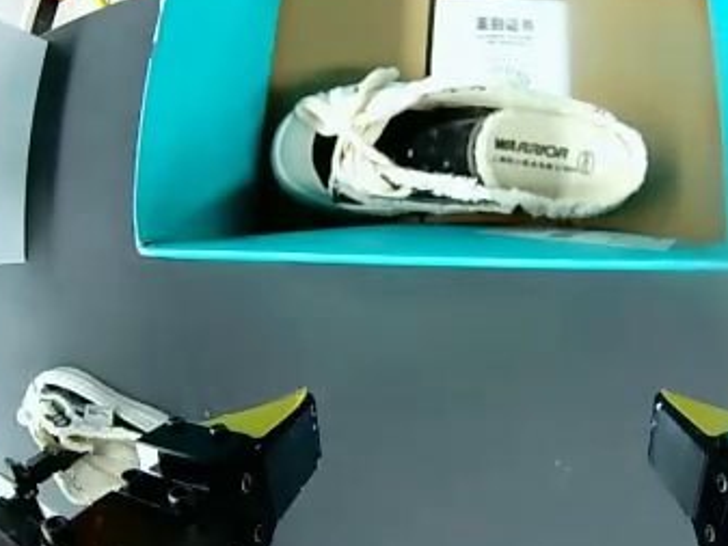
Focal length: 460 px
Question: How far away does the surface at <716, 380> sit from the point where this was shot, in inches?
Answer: ~11.5 in.

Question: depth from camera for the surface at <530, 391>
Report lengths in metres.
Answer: ~0.335 m.

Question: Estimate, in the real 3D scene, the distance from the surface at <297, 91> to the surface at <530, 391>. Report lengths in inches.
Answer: ~12.2 in.

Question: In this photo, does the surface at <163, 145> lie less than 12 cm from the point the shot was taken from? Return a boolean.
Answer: False

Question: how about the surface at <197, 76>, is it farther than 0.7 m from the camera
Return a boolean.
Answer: False

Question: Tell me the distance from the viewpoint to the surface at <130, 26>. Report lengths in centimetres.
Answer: ~41.8 cm.

